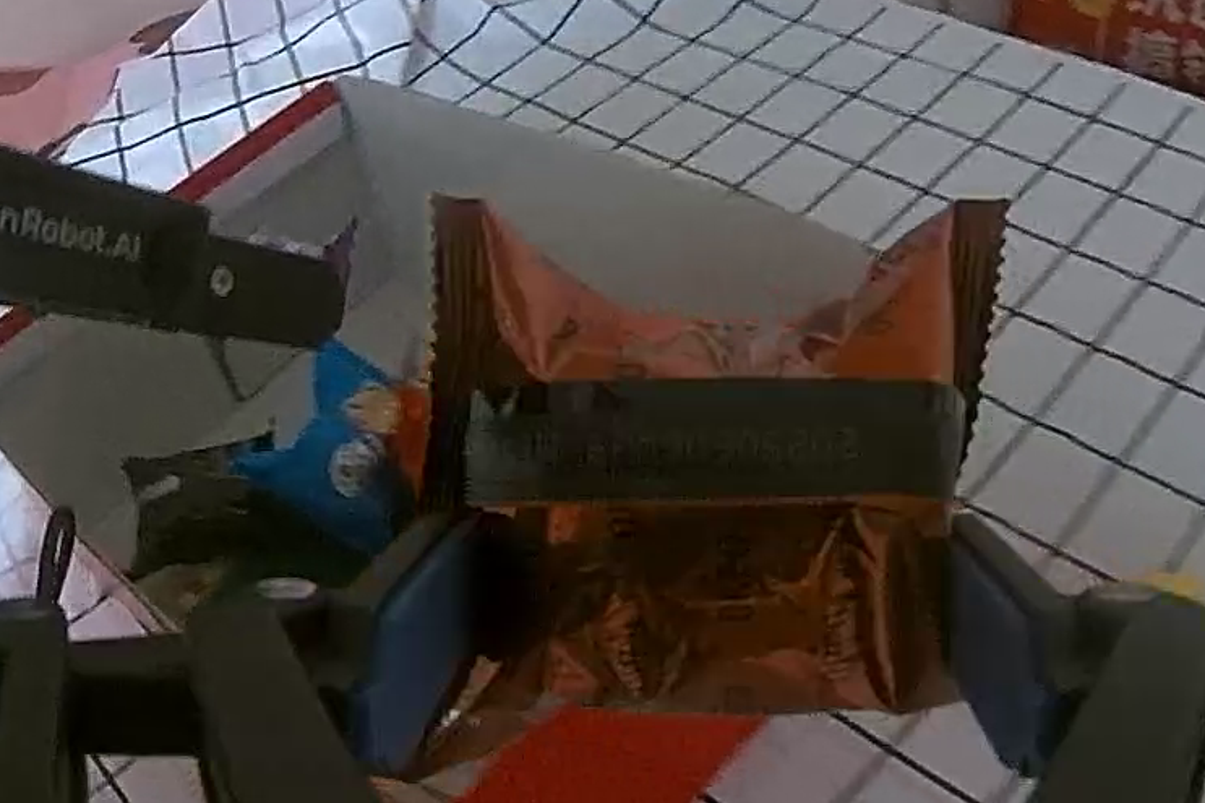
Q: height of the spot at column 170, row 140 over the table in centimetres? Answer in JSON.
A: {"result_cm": 2.1}
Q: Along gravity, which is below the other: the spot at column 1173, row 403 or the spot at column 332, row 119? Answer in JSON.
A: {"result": "spot at column 1173, row 403"}
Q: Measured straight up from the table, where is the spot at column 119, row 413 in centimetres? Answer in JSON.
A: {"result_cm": 3.8}
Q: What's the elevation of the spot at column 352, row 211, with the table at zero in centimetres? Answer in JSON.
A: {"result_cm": 4.4}
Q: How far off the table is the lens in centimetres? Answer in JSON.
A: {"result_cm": 33.7}
